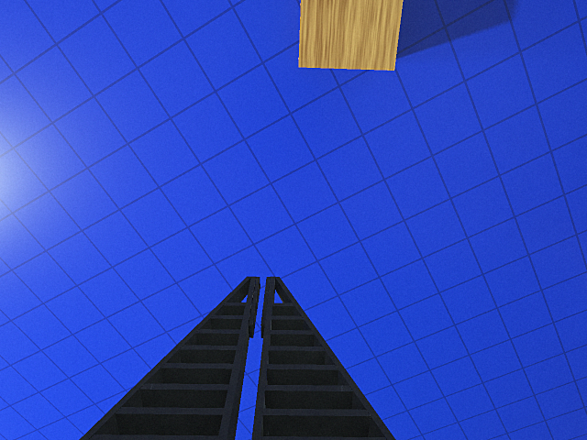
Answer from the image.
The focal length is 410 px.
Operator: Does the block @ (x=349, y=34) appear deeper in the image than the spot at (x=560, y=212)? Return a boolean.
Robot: False
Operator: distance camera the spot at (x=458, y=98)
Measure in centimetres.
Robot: 22.5 cm.
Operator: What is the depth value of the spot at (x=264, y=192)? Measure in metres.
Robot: 0.248 m.
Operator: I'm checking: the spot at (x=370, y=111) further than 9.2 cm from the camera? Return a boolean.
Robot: True
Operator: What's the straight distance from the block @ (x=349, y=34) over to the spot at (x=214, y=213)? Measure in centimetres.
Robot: 13.2 cm.
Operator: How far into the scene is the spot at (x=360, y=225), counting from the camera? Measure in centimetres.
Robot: 25.6 cm.
